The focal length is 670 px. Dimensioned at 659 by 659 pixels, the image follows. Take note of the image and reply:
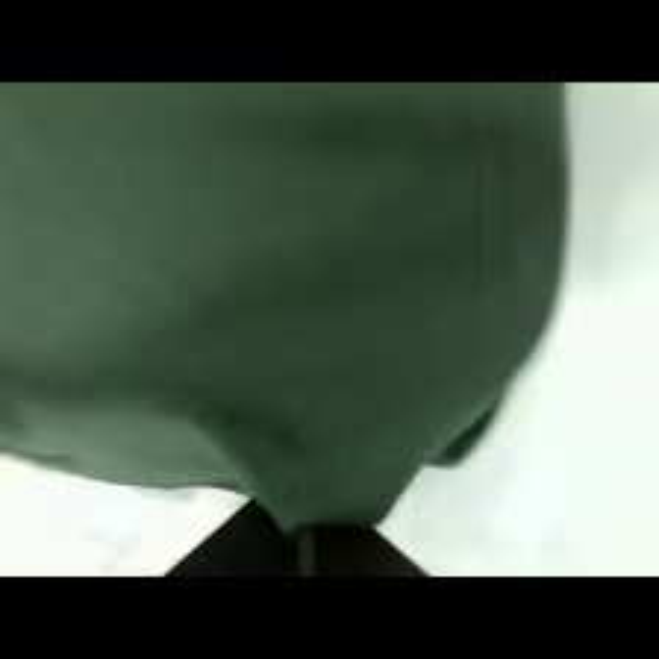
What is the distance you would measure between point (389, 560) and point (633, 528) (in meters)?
0.100

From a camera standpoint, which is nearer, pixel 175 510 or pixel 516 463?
pixel 516 463

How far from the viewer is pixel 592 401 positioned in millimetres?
182

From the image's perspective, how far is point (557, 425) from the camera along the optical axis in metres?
0.191

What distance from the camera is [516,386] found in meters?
0.194

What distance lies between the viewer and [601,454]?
0.189 meters

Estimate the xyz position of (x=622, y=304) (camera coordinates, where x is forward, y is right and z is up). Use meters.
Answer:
(0.163, 0.081, 0.015)

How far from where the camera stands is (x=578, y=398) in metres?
0.183

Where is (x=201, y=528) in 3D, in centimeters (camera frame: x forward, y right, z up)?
(29.9, -3.7, -7.1)

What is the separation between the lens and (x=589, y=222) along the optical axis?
0.156 metres

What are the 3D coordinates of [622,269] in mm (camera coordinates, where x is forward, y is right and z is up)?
(158, 79, 23)

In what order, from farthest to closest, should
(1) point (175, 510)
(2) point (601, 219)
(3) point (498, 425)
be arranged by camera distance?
(1) point (175, 510), (3) point (498, 425), (2) point (601, 219)

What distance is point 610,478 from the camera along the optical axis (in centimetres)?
19.2

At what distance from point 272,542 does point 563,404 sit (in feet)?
0.305

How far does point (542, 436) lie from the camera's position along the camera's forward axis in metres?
0.195

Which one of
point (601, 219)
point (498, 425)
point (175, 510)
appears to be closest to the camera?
point (601, 219)

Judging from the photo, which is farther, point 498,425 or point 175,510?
point 175,510

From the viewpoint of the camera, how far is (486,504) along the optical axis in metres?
0.218

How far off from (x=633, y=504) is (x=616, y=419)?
0.029 meters

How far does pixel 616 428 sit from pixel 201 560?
0.118 m

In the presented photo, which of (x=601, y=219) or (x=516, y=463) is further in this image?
(x=516, y=463)

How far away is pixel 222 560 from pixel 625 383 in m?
0.113
